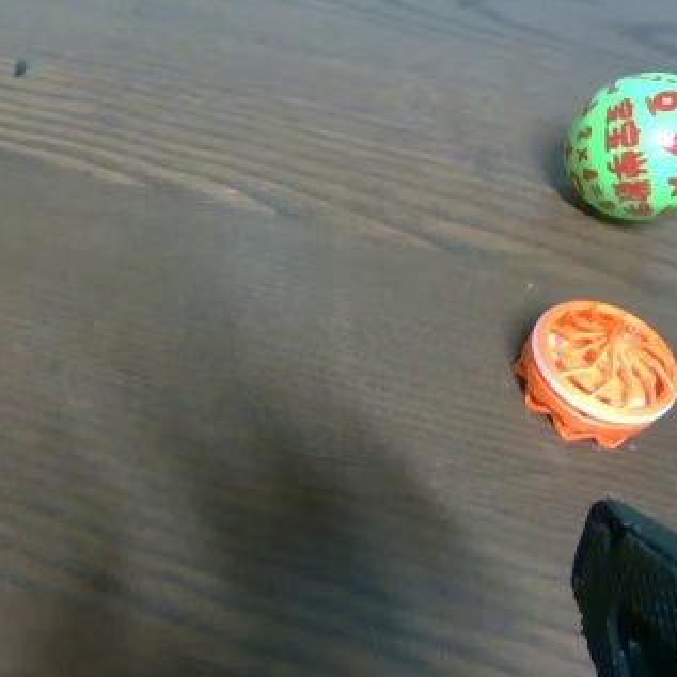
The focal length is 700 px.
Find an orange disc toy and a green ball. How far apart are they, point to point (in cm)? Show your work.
Orange disc toy: pixel (599, 370), depth ~ 24.3 cm
Green ball: pixel (646, 150), depth ~ 29.1 cm
Difference across the image ~ 9.9 cm
Depth difference = 29.1 - 24.3 = 4.8 cm
Total distance = sqrt(difference across the image**2 + depth difference**2) = sqrt(9.9**2 + 4.8**2) = 11.0 cm
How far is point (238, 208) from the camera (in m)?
0.315
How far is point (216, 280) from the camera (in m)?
0.286
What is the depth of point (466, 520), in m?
0.228
